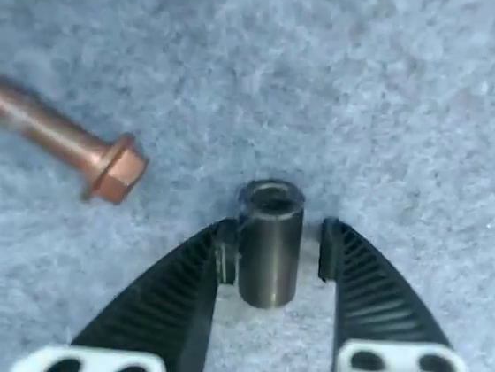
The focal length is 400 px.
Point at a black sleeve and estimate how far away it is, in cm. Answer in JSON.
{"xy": [270, 256], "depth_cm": 10.6}
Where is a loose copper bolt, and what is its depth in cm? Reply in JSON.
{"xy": [84, 152], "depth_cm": 9.9}
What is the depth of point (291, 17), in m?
0.093
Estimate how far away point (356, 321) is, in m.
0.085
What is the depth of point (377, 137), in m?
0.108
